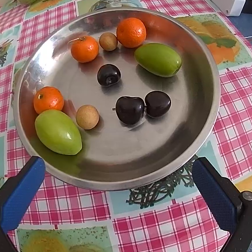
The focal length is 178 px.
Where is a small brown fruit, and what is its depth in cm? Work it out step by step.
Pixel: (87, 116)
Edge pixels: (78, 108), (96, 125)
Apparent span = sqrt((96 - 78)^2 + (125 - 108)^2) = 25 px
True span: about 2.5 cm
Depth = focal length * true span / apparent span = 178 * 2.5 / 25 = 17.8 cm
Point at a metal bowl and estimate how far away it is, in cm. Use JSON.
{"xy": [207, 53], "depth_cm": 17.2}
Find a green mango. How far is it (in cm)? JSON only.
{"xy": [58, 132], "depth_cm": 16.0}
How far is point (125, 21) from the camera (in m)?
0.209
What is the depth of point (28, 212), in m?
0.155
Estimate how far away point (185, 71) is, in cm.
19.9
